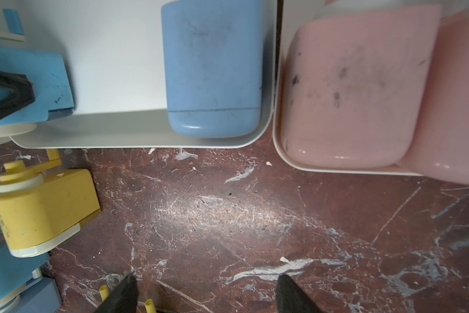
end effector tip to the white tray at <104, 34> distance - 22.2cm
end effector tip to the light blue pencil sharpener at <3, 286> distance - 32.6cm
